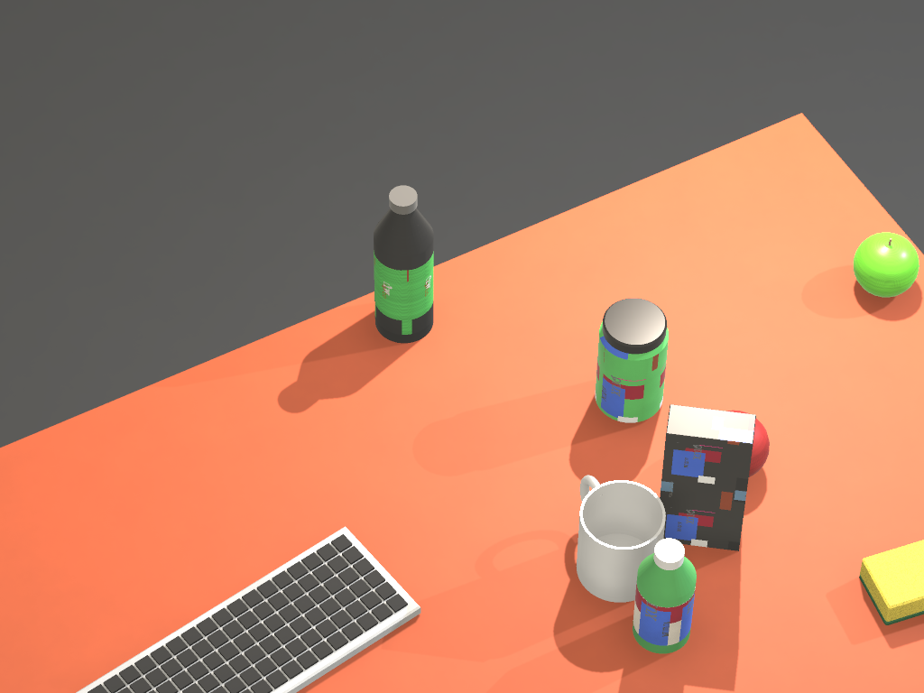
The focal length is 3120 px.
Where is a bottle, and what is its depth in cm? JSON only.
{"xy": [403, 270], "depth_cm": 335.3}
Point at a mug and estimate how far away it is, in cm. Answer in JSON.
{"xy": [616, 535], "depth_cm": 328.1}
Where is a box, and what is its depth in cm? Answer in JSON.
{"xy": [706, 475], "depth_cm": 318.3}
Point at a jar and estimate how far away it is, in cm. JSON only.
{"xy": [632, 360], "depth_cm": 329.1}
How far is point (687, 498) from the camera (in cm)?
321.7
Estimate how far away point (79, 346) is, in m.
4.313
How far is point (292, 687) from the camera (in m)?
3.148
